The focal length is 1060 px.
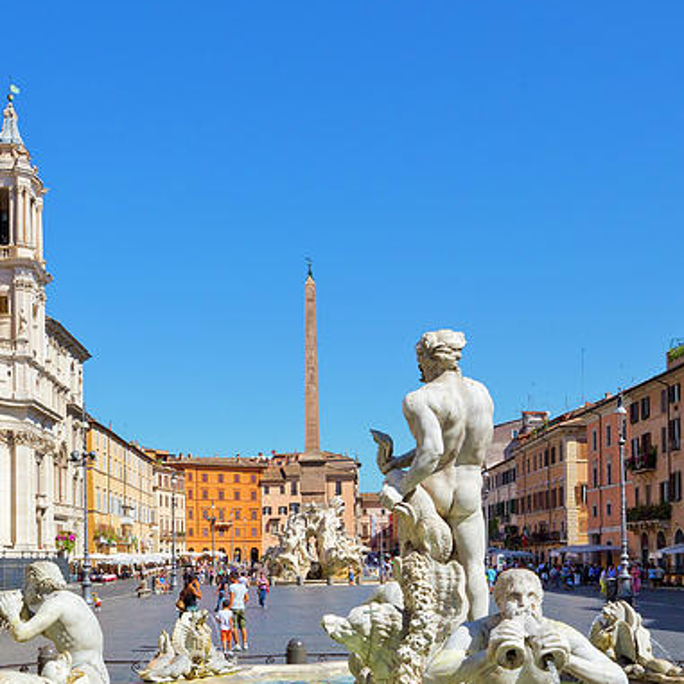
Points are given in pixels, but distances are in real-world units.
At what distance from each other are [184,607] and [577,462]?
62125 millimetres

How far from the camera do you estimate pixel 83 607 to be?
258 inches

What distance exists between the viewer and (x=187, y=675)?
35.2 ft

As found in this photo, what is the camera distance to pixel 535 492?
8124 centimetres

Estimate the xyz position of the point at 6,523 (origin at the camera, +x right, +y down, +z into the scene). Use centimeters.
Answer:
(-2253, 1205, 6870)

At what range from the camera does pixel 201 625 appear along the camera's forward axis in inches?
443

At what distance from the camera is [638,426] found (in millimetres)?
60523

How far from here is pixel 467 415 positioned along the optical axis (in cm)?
854

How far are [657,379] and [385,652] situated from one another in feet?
169

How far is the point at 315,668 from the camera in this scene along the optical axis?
1171cm

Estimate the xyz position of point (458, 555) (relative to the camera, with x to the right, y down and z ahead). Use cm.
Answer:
(93, 172, 853)

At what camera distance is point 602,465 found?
2703 inches

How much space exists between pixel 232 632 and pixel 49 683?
1434cm

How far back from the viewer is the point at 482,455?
8837 millimetres

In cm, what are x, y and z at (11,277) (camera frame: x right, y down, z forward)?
(-2445, -473, 7836)
